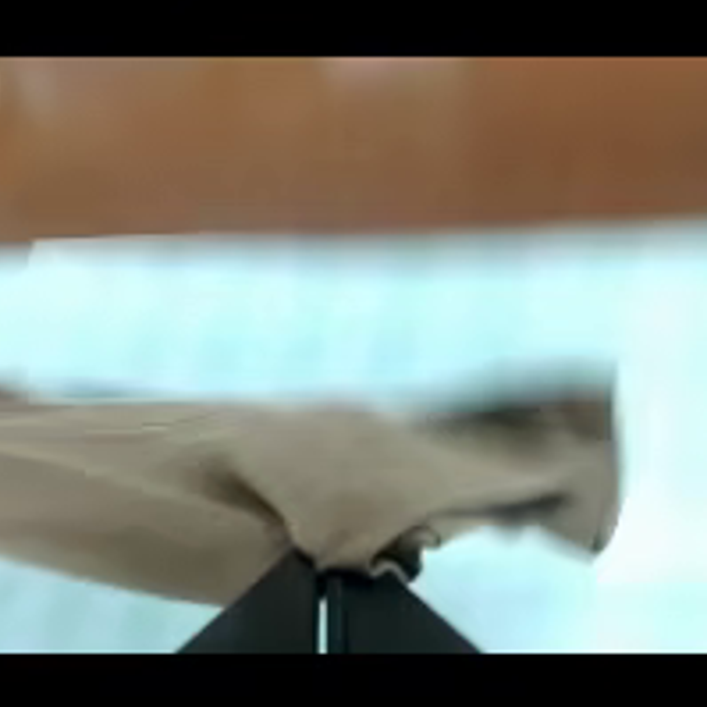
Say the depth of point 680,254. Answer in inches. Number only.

24.5

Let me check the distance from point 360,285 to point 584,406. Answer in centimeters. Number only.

21.1

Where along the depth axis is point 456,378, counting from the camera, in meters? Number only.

0.633

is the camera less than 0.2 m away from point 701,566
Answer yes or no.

no

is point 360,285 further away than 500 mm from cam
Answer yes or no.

yes

